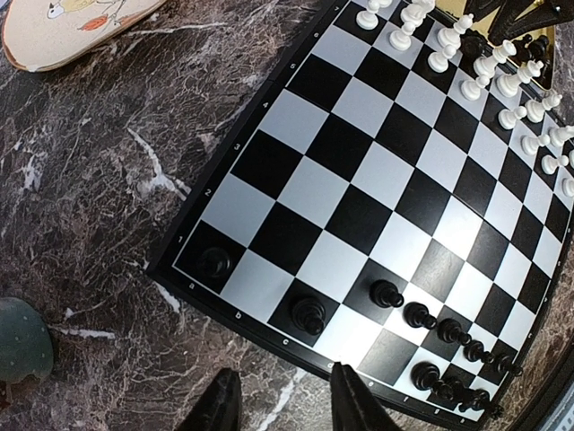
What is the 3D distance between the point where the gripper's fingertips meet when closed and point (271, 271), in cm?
8.4

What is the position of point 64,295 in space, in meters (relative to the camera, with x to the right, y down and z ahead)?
(-0.158, 0.058, 0.183)

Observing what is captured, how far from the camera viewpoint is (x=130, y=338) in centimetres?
18.3

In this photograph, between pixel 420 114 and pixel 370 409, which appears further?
pixel 420 114

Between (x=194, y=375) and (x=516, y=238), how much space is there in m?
0.248

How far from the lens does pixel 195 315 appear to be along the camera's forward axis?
18.6cm

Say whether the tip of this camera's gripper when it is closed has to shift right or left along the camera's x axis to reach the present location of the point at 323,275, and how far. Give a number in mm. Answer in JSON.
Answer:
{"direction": "right", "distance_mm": 23}

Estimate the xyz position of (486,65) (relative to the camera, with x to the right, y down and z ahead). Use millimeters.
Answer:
(156, -114, 176)

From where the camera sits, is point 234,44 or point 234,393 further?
point 234,44

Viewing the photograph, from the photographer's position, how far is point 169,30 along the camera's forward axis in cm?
19.8

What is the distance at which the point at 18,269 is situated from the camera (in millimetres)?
182

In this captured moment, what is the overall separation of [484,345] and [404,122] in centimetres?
16.6

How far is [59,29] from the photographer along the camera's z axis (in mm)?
185

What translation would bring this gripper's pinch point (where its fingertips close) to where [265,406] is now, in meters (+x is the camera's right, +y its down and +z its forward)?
(-0.012, 0.075, 0.090)

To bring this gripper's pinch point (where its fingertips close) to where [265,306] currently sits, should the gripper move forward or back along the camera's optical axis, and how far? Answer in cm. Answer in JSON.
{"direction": "forward", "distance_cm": 7.9}

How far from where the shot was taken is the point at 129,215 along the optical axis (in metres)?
0.188

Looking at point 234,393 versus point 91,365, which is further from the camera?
point 91,365

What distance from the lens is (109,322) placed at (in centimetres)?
18.3

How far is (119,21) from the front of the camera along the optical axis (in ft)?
0.603

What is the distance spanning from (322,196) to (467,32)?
0.187 m

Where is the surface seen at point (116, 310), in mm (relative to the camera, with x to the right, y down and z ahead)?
(-112, 64, 184)

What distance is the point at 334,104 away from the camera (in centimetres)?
18.1

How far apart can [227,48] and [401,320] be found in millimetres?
218

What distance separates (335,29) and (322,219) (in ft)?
0.436

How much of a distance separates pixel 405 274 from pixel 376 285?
0.021m
